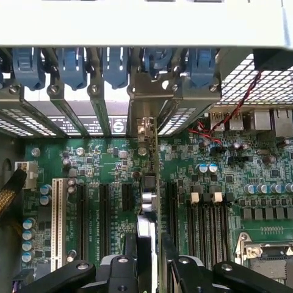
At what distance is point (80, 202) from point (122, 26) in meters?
0.170

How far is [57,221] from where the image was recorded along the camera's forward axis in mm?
205

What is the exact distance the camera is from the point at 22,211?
21.0 centimetres

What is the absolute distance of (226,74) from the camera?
0.131m

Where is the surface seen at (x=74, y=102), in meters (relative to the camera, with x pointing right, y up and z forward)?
(-0.039, 0.024, 0.128)

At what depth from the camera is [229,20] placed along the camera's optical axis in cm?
8.6

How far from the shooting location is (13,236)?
0.199 meters

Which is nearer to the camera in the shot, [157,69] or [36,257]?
[157,69]

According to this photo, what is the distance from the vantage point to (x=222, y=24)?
86 mm

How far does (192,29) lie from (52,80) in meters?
0.072

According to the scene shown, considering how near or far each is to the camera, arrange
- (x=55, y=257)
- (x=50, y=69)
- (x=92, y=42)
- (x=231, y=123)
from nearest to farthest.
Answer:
(x=92, y=42) < (x=50, y=69) < (x=55, y=257) < (x=231, y=123)

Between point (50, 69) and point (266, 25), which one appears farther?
point (50, 69)

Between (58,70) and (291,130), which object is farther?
(291,130)

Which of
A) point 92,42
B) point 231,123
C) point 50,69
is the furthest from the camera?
point 231,123

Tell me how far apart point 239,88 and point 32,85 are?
130 millimetres

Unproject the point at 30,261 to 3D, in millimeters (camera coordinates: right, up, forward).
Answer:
(-103, -102, 203)

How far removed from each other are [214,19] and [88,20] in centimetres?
4.4

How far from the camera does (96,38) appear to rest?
0.264 ft

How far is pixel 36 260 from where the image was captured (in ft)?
0.669

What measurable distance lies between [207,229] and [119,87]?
0.166 m

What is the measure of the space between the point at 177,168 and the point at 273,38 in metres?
0.157

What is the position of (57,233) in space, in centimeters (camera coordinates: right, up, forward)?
(-7.8, -7.6, 20.4)

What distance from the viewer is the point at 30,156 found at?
0.219m
